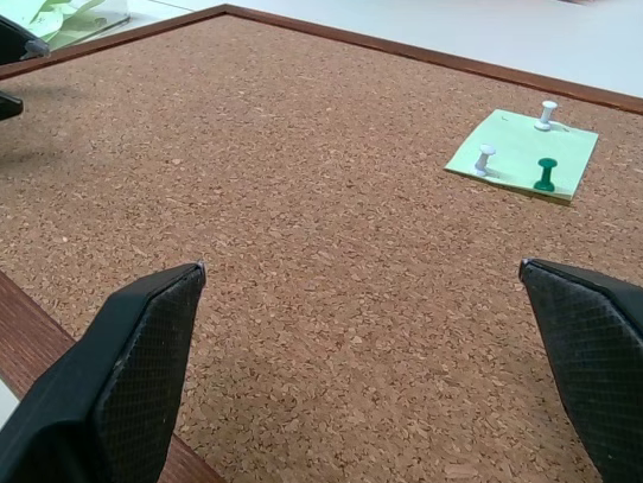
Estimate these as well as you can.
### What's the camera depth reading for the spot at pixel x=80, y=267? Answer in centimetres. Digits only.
14.9

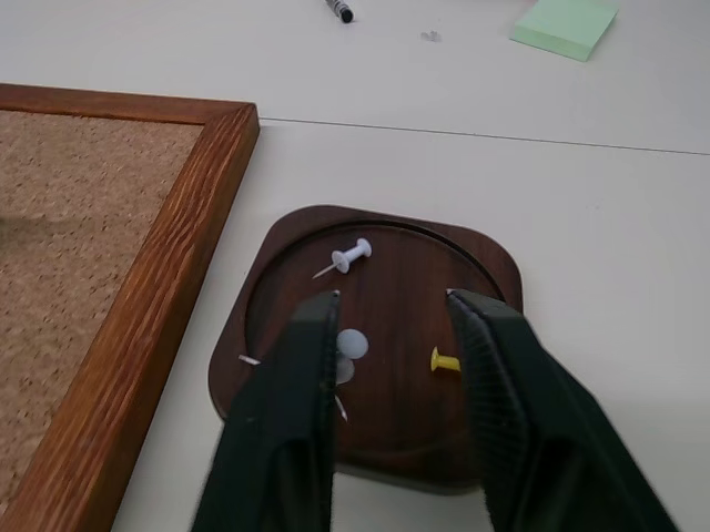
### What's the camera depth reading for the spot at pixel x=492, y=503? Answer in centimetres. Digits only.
7.2

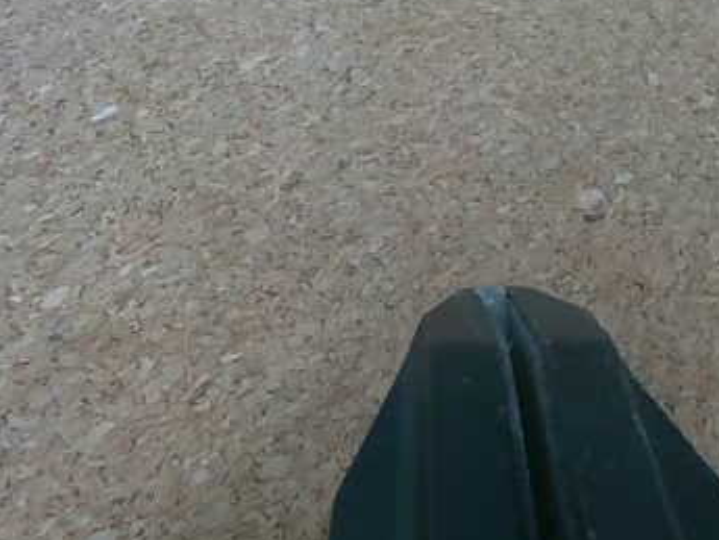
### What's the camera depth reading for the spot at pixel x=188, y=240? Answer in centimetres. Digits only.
11.7

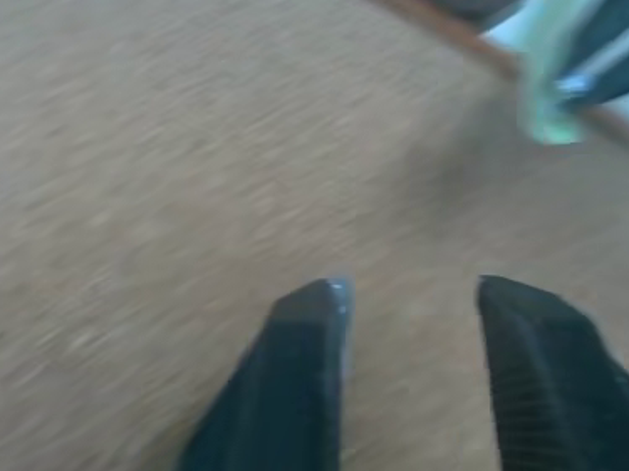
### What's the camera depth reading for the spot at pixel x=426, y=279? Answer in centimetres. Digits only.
18.8

